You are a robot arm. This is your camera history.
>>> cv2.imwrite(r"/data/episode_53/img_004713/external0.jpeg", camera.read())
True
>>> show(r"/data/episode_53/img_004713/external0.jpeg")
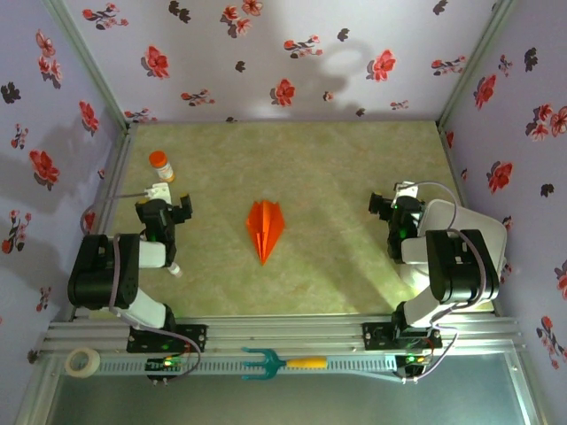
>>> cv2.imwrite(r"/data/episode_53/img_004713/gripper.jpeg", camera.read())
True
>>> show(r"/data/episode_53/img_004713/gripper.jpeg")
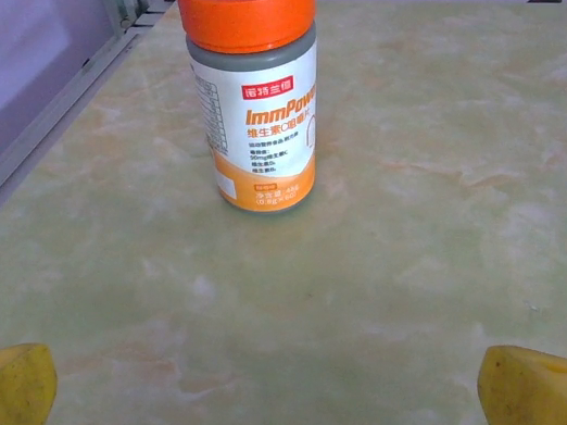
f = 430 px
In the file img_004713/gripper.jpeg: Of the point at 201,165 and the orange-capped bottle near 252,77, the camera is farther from the point at 201,165.
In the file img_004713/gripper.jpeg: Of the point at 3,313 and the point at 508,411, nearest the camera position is the point at 508,411.
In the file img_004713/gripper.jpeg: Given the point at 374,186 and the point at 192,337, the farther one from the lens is the point at 374,186.
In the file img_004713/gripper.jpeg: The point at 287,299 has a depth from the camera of 18.8 cm.
